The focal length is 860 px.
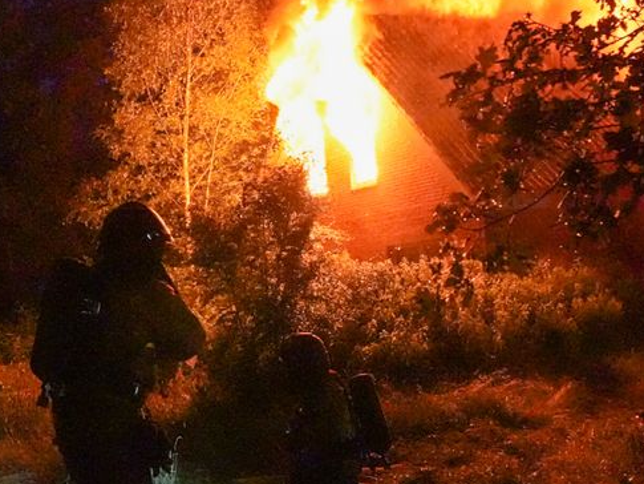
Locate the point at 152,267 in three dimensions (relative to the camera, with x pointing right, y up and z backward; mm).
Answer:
(-795, -121, -3995)

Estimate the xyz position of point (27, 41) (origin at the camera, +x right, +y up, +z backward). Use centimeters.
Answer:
(-758, 515, -2173)

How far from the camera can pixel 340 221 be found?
17763 millimetres

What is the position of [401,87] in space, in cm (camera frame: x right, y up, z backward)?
(152, 296, -1669)

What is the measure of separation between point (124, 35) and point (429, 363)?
263 inches

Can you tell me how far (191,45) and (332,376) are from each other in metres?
8.25

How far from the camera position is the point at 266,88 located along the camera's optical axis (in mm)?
14114

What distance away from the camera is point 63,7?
23.1m

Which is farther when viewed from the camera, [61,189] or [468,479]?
[61,189]

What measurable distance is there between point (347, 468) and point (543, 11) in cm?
1475

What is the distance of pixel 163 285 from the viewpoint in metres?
3.99

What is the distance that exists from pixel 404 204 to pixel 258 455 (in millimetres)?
9749

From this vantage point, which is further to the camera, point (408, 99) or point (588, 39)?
point (408, 99)

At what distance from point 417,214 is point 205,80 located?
5.11 meters

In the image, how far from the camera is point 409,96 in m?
16.5

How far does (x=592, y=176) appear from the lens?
135 inches

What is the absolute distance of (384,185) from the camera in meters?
16.9

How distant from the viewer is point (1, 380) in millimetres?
10393

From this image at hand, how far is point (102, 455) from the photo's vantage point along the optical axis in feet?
12.9

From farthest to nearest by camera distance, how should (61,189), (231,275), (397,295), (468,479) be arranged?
(61,189)
(397,295)
(231,275)
(468,479)

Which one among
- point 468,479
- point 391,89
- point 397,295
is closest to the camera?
point 468,479

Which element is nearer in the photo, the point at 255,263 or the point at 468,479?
the point at 468,479

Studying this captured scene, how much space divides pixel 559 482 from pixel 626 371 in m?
3.82
